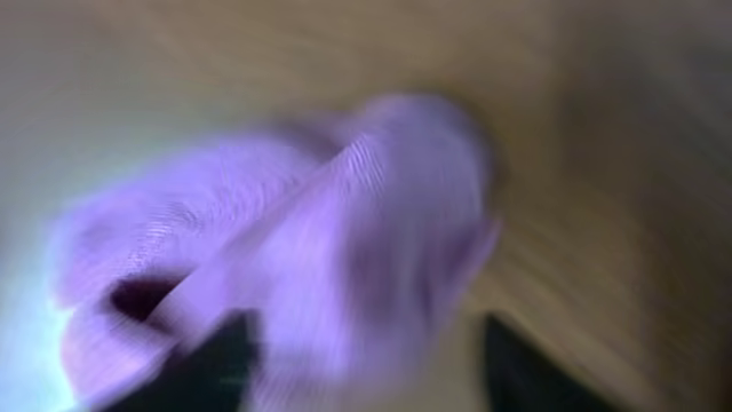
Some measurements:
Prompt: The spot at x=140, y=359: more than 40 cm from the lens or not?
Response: No

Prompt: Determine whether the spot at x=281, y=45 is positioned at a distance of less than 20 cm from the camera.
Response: No

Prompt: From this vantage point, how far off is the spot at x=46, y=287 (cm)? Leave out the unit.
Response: 24.0

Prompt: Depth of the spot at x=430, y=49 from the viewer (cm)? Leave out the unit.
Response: 24.9

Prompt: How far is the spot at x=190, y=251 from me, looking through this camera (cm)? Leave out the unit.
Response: 24.1

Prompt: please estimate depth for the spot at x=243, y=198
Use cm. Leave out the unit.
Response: 23.9

